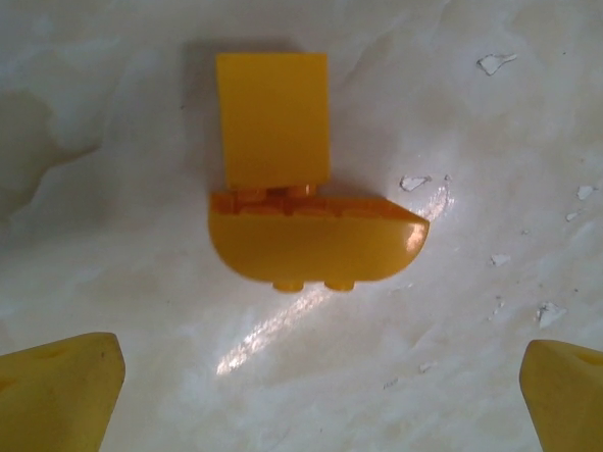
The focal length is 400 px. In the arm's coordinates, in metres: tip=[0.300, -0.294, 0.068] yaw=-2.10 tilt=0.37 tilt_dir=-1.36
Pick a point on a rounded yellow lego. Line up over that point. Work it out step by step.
Rounded yellow lego: pixel (316, 240)
Spot straight below the gripper: (281, 276)
Error right in the picture ≈ 0.004 m
Error up in the picture ≈ 0.022 m
Picture right, in the arm's axes = (cos(yaw), sin(yaw)) = (cos(-2.10), sin(-2.10)) = (-0.505, -0.863)
Picture up, in the arm's axes = (-sin(yaw), cos(yaw)) = (0.863, -0.505)
Move = error right × picture right + error up × picture up = 0.004 × (-0.505, -0.863) + 0.022 × (0.863, -0.505) = (0.017, -0.015) m
Target = tip + move = (0.300, -0.294) + (0.017, -0.015) = (0.317, -0.309) m
Distance to move = √(0.017² + (-0.015)²) = 0.023 m
Lined up to begin with (within 0.02 m)? 0.023 ≥ 0.02, so no
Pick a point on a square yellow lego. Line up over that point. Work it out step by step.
Square yellow lego: pixel (273, 120)
Spot straight below the gripper: (281, 276)
Error right in the picture ≈ -0.005 m
Error up in the picture ≈ 0.054 m
Picture right, in the arm's axes = (cos(yaw), sin(yaw)) = (cos(-2.10), sin(-2.10)) = (-0.505, -0.863)
Picture up, in the arm's axes = (-sin(yaw), cos(yaw)) = (0.863, -0.505)
Move = error right × picture right + error up × picture up = -0.005 × (-0.505, -0.863) + 0.054 × (0.863, -0.505) = (0.049, -0.023) m
Target = tip + move = (0.300, -0.294) + (0.049, -0.023) = (0.349, -0.317) m
Distance to move = √(0.049² + (-0.023)²) = 0.054 m
Lined up to begin with (within 0.02 m)? 0.054 ≥ 0.02, so no
